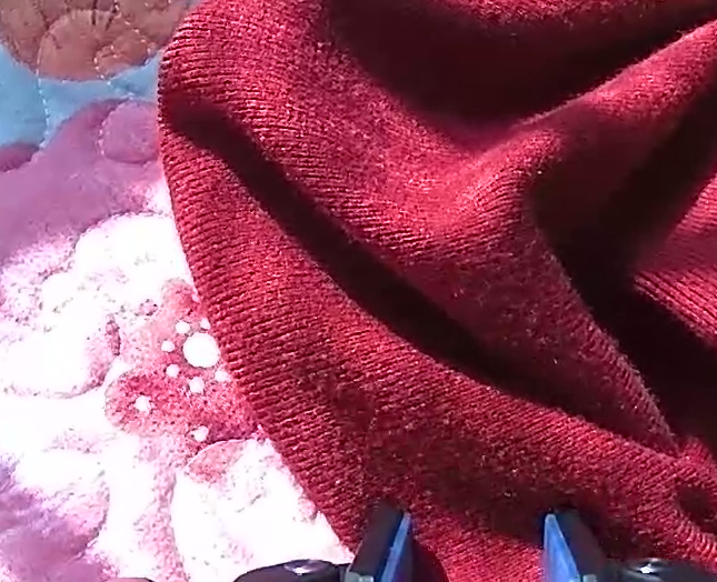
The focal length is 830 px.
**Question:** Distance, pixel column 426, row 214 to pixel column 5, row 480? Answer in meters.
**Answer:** 0.097 meters

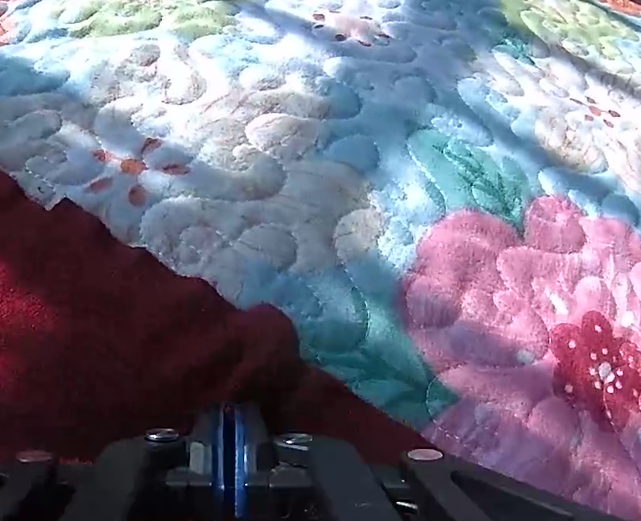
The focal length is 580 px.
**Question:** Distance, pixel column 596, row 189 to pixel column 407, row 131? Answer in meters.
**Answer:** 0.098 meters

